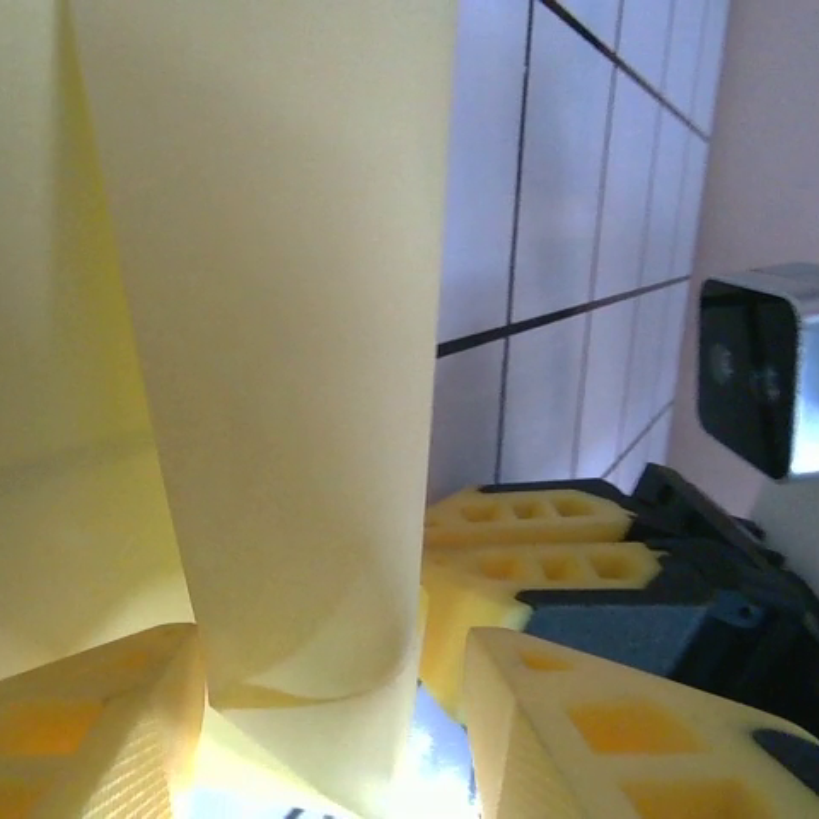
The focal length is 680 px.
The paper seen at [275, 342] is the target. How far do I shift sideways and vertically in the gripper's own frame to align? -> 0.3 inches left, then 1.7 inches up
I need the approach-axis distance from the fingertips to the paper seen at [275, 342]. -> around 0.3 inches
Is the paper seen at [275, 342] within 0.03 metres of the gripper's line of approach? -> nope
